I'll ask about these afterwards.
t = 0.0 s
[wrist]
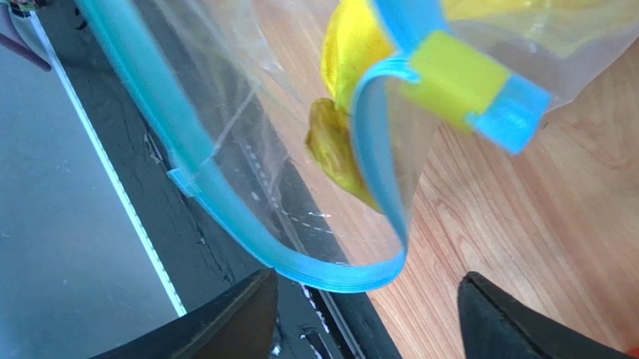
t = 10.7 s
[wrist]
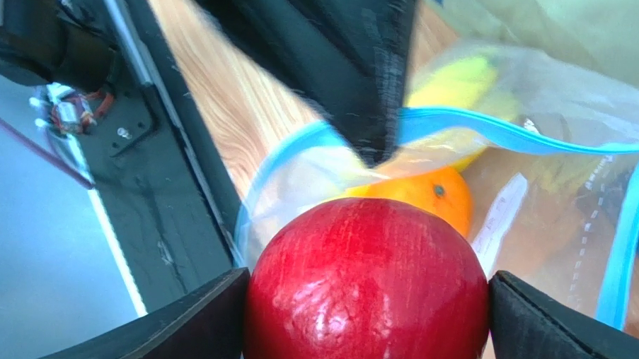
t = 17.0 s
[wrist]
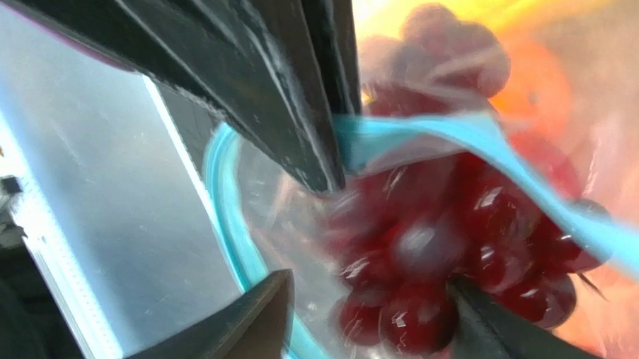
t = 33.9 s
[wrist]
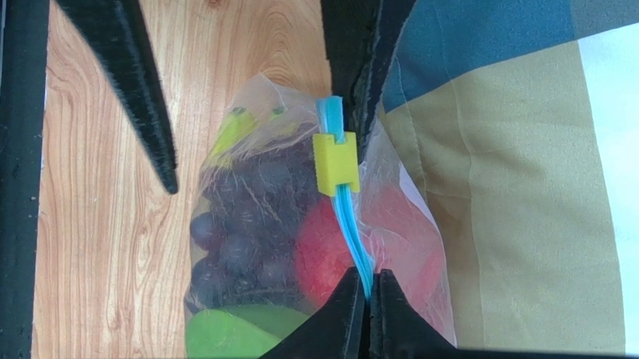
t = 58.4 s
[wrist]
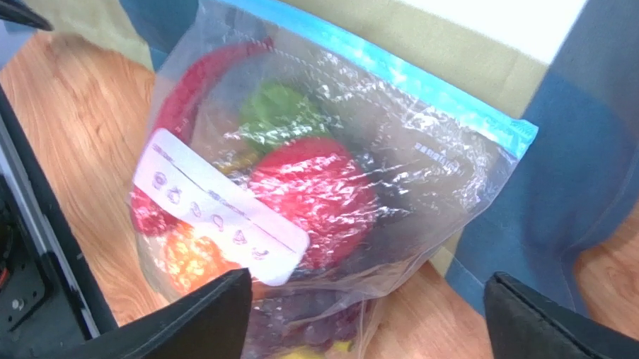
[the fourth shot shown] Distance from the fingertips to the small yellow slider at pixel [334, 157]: 2.2 inches.
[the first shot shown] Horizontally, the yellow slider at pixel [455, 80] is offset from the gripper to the right.
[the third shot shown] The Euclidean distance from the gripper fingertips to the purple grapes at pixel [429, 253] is 1.3 inches.
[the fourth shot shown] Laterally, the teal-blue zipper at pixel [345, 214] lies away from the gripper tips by 0.2 inches left.
